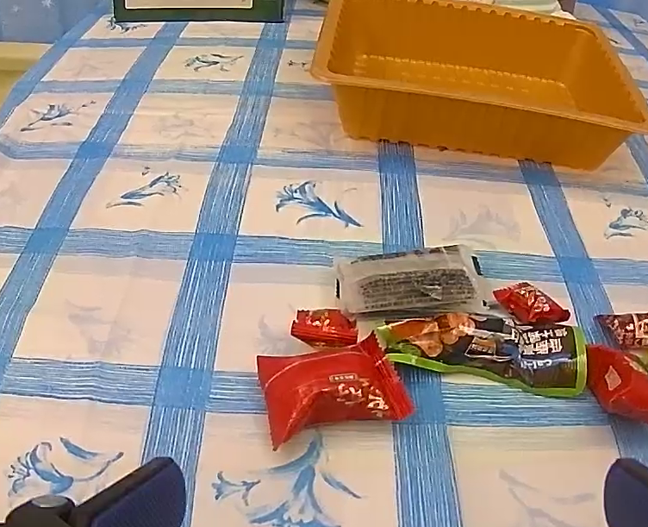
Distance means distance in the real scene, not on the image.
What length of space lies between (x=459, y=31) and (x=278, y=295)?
1.228 ft

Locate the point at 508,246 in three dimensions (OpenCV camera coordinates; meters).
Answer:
(0.124, -0.012, 0.421)

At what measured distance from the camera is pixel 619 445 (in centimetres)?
29.8

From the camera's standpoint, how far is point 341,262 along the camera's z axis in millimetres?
372

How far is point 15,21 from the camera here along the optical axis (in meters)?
1.225

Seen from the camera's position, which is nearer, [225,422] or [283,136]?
[225,422]

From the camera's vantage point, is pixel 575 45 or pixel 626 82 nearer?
pixel 626 82

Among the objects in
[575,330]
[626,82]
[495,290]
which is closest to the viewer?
[575,330]

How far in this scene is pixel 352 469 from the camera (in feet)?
0.943

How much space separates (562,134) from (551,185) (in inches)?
1.63

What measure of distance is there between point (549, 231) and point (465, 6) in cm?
28.0

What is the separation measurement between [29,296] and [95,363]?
74 millimetres

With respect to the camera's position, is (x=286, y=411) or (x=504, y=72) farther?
(x=504, y=72)

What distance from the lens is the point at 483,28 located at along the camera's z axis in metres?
0.599

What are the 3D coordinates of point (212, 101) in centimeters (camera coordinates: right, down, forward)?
(-10.0, -14.3, 55.3)

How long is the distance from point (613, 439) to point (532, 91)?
0.402 m

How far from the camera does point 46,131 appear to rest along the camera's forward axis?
506 millimetres

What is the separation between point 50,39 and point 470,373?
1243 mm

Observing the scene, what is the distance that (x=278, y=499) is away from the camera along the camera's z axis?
274mm

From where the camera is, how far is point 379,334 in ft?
1.126

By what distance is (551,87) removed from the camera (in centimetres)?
60.9

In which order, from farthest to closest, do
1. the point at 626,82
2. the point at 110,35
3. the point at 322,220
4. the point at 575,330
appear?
1. the point at 110,35
2. the point at 626,82
3. the point at 322,220
4. the point at 575,330

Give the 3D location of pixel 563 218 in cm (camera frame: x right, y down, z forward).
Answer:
(17.4, -3.5, 45.0)
